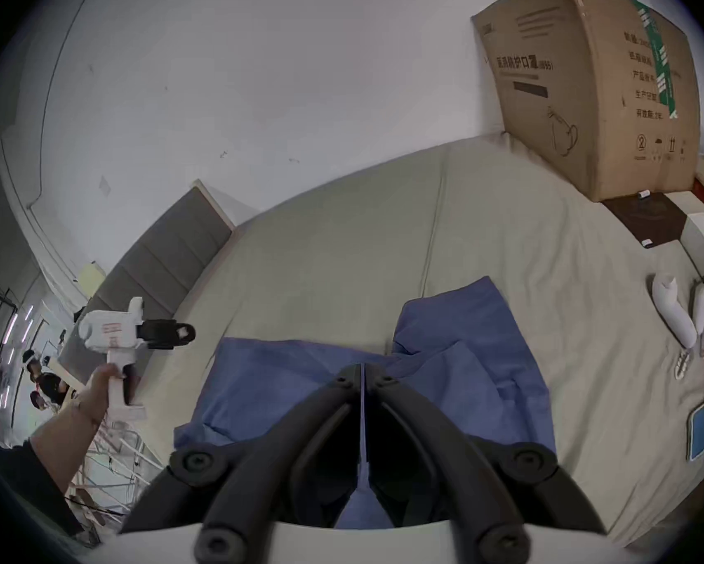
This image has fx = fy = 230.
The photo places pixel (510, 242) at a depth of 14 inches.
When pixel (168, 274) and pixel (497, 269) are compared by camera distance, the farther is pixel (168, 274).
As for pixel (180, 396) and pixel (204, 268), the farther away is pixel (204, 268).
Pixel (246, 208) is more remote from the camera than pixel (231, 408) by 33 inches.
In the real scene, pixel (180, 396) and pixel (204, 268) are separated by 30 inches, point to point.
